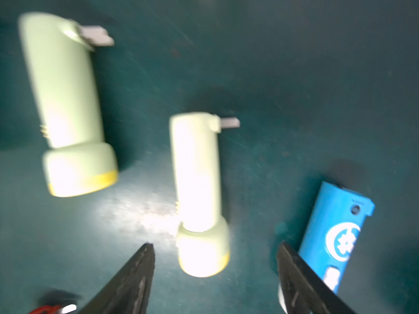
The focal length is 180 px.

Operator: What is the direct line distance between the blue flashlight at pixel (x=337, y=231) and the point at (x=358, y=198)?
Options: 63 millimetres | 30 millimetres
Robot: 30 millimetres
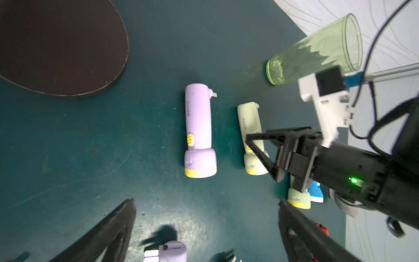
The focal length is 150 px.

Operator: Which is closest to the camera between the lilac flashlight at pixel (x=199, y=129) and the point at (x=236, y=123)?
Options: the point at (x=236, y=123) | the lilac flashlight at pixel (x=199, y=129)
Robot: the lilac flashlight at pixel (x=199, y=129)
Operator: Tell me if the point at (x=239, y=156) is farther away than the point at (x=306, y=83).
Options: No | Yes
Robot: Yes
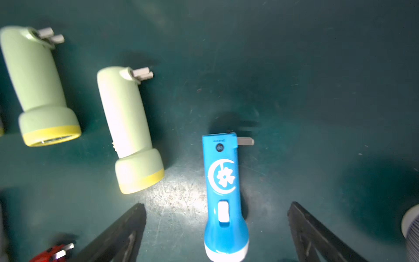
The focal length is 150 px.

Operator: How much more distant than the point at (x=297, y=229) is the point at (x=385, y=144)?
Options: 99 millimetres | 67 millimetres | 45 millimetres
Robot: 67 millimetres
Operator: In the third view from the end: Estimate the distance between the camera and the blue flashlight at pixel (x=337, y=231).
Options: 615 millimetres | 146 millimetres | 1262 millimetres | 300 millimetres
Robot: 146 millimetres
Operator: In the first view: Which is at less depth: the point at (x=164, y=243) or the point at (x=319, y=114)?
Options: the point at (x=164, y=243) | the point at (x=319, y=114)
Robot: the point at (x=319, y=114)
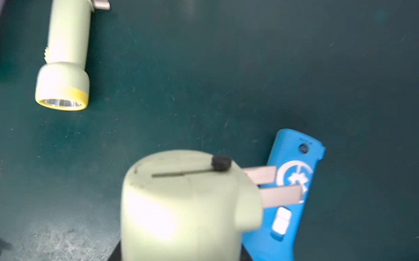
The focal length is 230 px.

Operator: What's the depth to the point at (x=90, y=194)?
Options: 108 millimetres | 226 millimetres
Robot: 226 millimetres
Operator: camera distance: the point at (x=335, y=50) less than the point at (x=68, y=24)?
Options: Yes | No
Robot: No
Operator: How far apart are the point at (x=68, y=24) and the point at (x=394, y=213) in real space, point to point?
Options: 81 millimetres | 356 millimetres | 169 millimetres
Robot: 356 millimetres
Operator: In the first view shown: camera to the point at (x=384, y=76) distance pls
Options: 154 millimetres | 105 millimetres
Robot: 154 millimetres
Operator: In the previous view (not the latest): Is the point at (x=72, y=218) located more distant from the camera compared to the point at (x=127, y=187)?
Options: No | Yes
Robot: Yes
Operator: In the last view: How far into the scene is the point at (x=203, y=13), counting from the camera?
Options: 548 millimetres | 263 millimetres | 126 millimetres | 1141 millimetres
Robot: 263 millimetres
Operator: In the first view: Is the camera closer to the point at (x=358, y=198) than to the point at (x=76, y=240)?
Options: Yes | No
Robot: Yes
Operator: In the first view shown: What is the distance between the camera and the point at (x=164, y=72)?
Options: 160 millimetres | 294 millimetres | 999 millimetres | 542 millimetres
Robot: 160 millimetres
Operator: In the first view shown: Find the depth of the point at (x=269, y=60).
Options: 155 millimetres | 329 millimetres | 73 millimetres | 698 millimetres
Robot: 155 millimetres
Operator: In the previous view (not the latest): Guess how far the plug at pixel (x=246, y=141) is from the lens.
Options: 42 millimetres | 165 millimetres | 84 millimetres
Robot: 165 millimetres
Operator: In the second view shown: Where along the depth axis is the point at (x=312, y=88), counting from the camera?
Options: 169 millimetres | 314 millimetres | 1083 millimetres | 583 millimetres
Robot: 169 millimetres
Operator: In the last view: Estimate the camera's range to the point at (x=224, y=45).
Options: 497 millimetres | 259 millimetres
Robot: 259 millimetres
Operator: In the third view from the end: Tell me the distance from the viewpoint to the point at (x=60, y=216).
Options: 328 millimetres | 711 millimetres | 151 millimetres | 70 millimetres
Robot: 151 millimetres
